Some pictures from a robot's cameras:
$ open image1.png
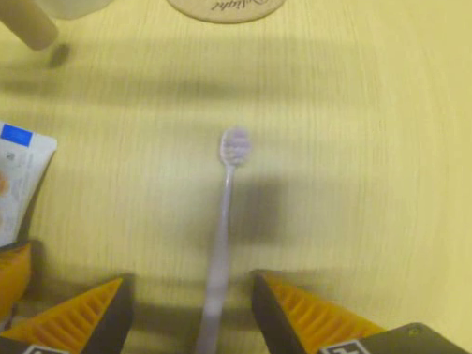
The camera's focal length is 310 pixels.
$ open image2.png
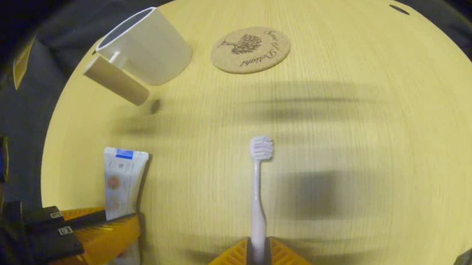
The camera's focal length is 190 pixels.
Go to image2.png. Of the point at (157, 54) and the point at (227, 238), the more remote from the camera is the point at (157, 54).
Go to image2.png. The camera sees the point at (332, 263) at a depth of 9.5 cm.
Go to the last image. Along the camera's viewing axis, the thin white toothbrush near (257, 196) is 13.2 cm out.
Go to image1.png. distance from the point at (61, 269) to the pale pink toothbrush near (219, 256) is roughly 9.5 cm
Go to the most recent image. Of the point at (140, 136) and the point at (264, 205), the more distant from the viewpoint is the point at (140, 136).
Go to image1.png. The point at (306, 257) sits 15.6 cm from the camera.
